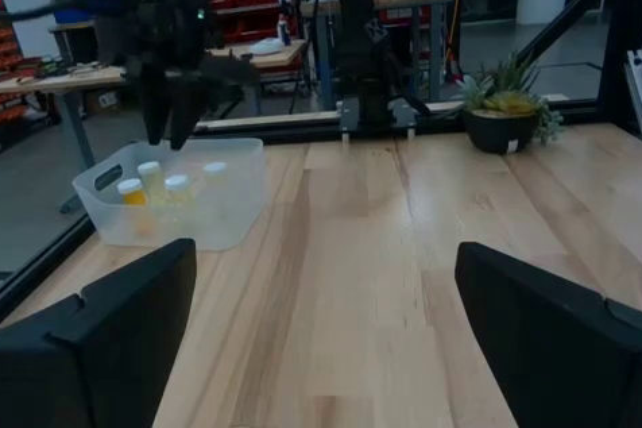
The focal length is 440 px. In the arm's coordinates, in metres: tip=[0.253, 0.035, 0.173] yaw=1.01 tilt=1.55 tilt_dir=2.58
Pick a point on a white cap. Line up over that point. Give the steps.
White cap: at (128, 185)
Spot straight below the gripper: below the image
Error right in the image ≈ -0.215 m
Error up in the image ≈ 0.370 m
Image right, in the arm's axes = (cos(yaw), sin(yaw)) = (cos(1.01), sin(1.01)) = (0.532, 0.847)
Image up, in the arm's axes = (-sin(yaw), cos(yaw)) = (-0.847, 0.532)
Move = error right * image right + error up * image up = -0.215 * (0.532, 0.847) + 0.370 * (-0.847, 0.532) = (-0.428, 0.015) m
Target = tip + move = (0.253, 0.035) + (-0.428, 0.015) = (-0.175, 0.050) m
Distance to move = sqrt((-0.428)^2 + 0.015^2) = 0.428 m
Already lined up (within 0.02 m)? 0.428 >= 0.02, so no
